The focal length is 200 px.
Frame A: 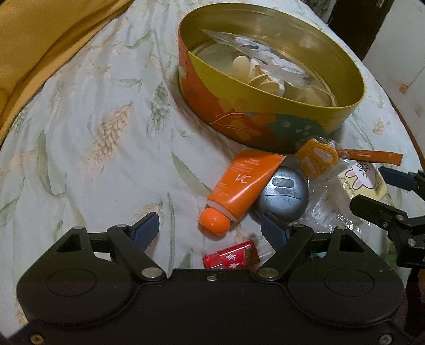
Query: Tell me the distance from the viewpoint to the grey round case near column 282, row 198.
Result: around 18.8 cm
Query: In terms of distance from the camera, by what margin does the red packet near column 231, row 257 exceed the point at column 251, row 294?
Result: around 11.9 cm
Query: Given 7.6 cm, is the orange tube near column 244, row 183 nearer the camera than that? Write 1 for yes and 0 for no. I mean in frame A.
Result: 0
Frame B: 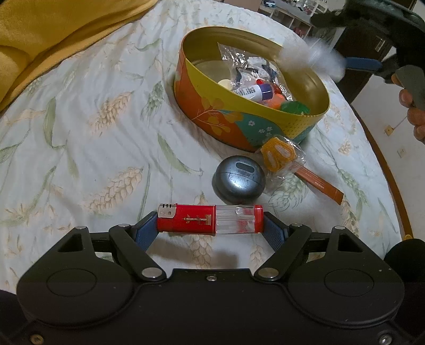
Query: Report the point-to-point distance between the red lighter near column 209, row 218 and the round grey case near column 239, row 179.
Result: around 11.4 cm
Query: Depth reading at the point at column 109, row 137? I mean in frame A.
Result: around 21.0 cm
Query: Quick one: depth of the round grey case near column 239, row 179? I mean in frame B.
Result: around 23.6 cm
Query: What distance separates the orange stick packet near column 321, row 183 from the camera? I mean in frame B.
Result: around 27.6 cm
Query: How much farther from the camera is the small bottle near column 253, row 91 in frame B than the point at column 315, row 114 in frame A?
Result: 8.4 cm
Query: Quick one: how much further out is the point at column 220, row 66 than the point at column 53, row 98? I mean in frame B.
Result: around 17.3 cm
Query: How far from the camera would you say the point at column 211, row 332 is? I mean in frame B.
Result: around 3.5 cm
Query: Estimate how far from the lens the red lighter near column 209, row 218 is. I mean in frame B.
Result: around 12.9 cm
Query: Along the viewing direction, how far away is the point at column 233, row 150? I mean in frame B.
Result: around 28.9 cm
